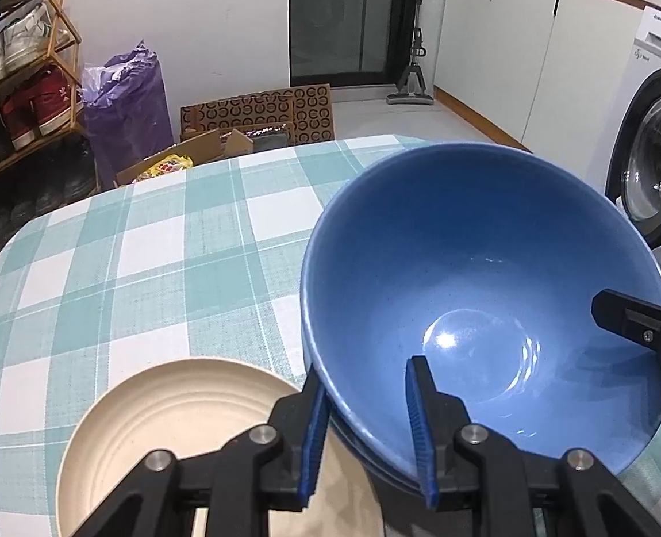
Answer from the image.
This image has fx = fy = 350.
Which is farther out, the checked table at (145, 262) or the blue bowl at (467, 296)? The checked table, I'd say.
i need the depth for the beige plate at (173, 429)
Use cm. It's 20.0 cm away.
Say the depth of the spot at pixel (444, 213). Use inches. Looks like 7.3 in.
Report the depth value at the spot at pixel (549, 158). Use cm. 117.0 cm, roughly.
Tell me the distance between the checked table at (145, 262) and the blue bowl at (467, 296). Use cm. ~30.0 cm
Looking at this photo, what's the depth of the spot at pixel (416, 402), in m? Close to 0.093 m.
